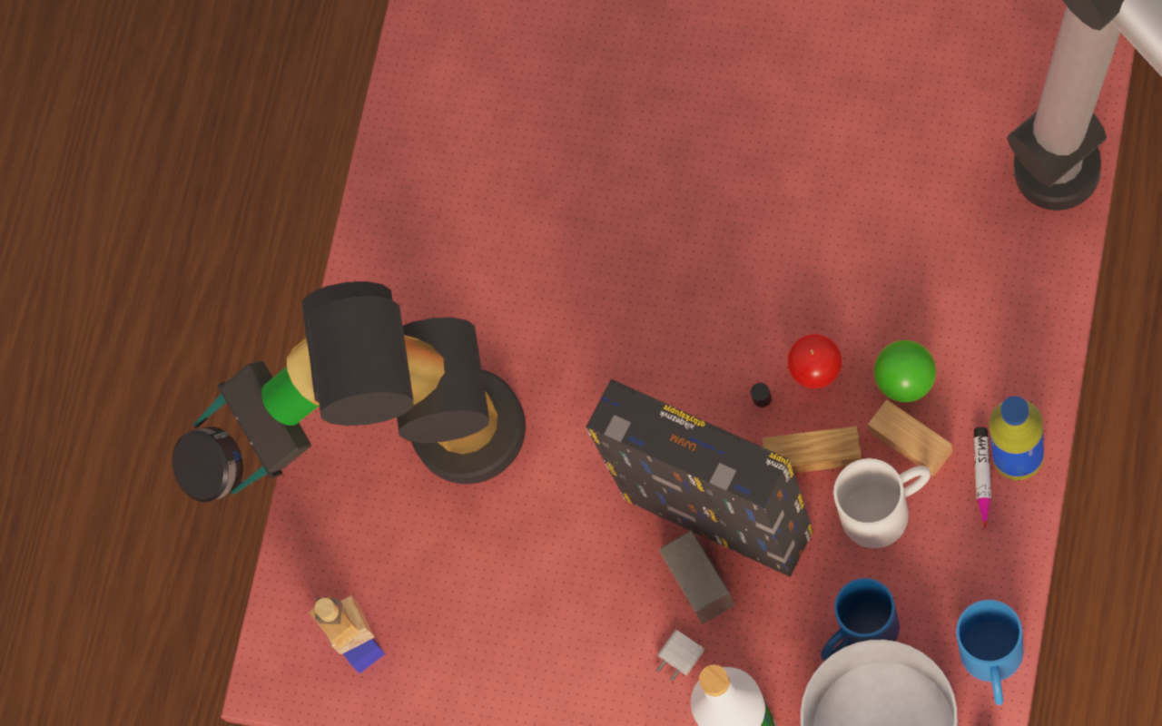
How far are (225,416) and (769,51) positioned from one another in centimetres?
132.8

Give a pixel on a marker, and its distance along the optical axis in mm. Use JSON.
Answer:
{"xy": [982, 471], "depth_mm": 3400}

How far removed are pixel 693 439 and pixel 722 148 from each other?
542 mm

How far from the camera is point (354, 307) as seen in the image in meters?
3.221

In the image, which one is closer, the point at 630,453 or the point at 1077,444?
the point at 630,453

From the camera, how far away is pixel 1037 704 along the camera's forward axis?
426.2cm

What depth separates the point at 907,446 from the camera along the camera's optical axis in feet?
11.175

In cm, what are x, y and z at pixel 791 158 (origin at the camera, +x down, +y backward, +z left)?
(-24.4, -357.4, -25.1)

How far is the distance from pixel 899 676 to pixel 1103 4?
87.8cm

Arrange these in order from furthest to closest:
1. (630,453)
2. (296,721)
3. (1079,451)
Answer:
(1079,451)
(296,721)
(630,453)

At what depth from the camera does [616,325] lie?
3.543m

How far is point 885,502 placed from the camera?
3.419 metres

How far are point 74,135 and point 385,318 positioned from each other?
1.699 metres

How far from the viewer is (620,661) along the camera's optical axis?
341.5 cm

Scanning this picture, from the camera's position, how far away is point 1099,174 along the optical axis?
3.488 meters

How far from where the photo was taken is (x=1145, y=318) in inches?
173.78

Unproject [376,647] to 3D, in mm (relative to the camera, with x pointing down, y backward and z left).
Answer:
(326, -3424, 234)

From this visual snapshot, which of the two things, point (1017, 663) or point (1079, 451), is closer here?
point (1017, 663)
